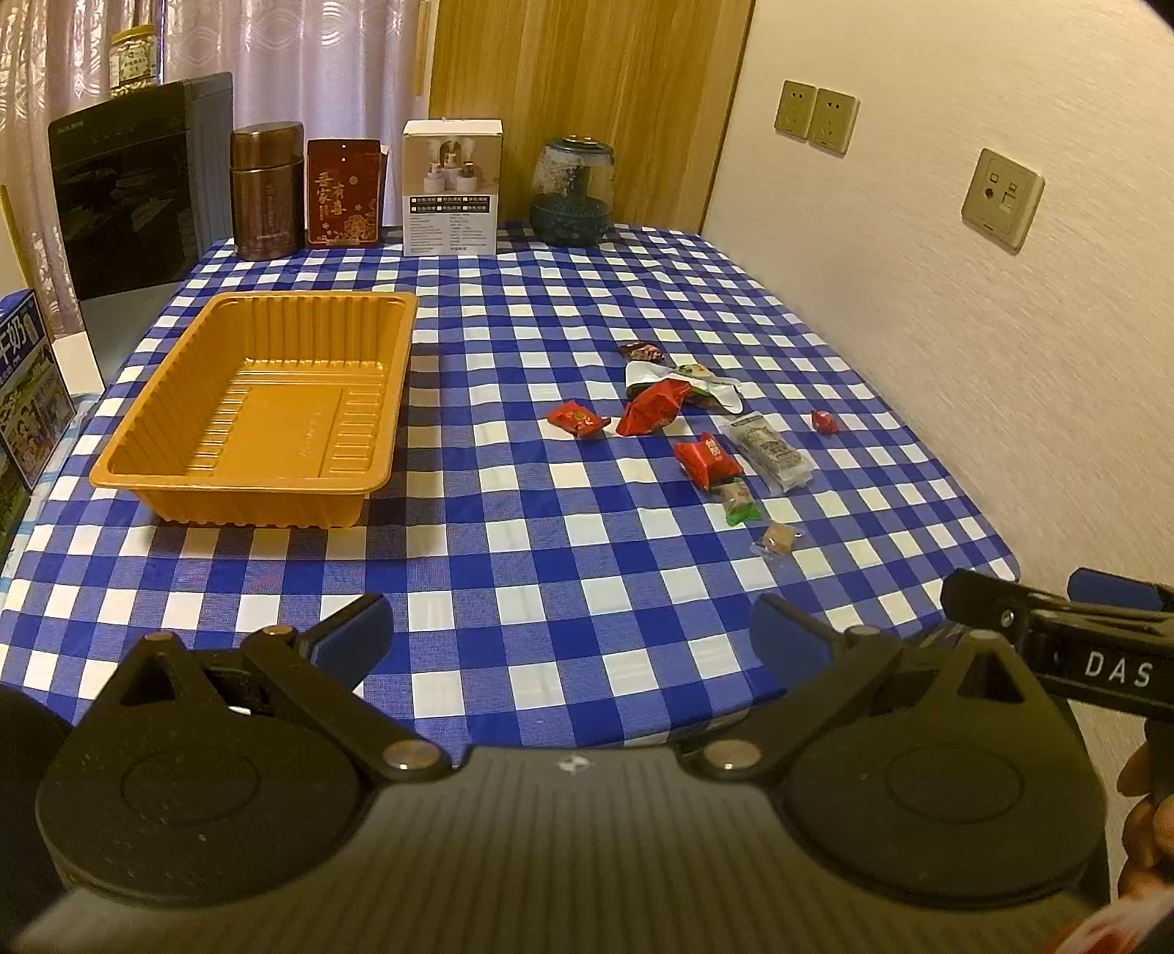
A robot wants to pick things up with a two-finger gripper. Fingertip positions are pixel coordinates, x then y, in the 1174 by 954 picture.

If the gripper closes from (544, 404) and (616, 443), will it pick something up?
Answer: Yes

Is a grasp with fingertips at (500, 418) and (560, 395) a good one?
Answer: No

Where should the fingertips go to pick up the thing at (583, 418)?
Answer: [[548, 441], [599, 412]]

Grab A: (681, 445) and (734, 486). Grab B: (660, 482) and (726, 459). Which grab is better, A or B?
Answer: A

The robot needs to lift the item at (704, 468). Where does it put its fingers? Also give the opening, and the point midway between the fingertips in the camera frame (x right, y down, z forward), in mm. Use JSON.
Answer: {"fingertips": [[661, 445], [730, 495]], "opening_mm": 71, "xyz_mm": [99, 5, 428]}

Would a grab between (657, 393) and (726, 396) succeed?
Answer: No

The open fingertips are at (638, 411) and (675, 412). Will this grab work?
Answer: No

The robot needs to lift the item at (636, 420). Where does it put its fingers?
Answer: [[617, 409], [695, 414]]

